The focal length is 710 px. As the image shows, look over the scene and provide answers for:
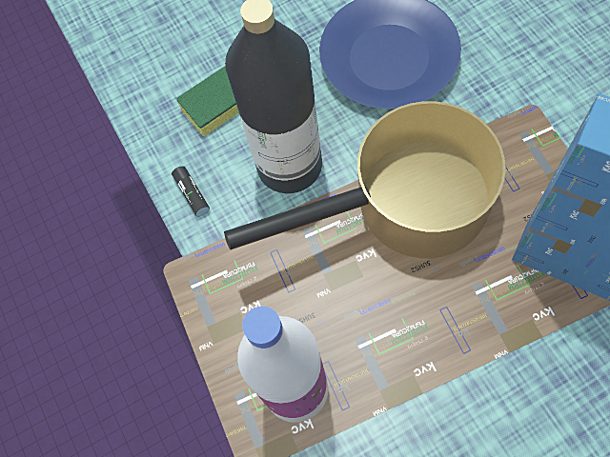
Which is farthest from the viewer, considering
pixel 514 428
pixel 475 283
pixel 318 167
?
pixel 318 167

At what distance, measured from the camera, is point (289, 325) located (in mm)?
640

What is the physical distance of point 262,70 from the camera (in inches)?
27.48

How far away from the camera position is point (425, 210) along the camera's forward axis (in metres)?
0.90

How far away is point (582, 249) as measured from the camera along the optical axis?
76.2 centimetres

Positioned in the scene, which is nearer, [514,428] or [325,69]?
[514,428]

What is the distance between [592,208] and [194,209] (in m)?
0.48

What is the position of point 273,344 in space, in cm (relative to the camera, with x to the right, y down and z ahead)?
(-2.5, 9.1, 56.1)

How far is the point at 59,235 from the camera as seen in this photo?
5.661ft

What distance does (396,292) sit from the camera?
0.87 metres

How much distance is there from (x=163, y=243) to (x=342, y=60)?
849mm

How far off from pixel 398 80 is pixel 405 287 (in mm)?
297

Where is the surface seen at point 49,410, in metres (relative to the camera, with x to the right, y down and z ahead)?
(-0.564, 0.402, 1.566)

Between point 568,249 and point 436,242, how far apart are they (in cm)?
14.4

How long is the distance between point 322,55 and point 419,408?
48.8cm

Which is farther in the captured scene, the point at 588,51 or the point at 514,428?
the point at 588,51

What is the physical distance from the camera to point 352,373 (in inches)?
32.84

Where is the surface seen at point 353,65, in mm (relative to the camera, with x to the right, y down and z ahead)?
(67, -229, 993)

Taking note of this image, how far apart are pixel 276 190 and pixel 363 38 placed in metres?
0.26

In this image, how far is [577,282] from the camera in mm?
839

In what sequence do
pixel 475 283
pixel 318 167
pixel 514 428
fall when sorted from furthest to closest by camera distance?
pixel 318 167 > pixel 475 283 > pixel 514 428

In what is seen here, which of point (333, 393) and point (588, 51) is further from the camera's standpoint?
point (588, 51)

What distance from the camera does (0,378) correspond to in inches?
63.07
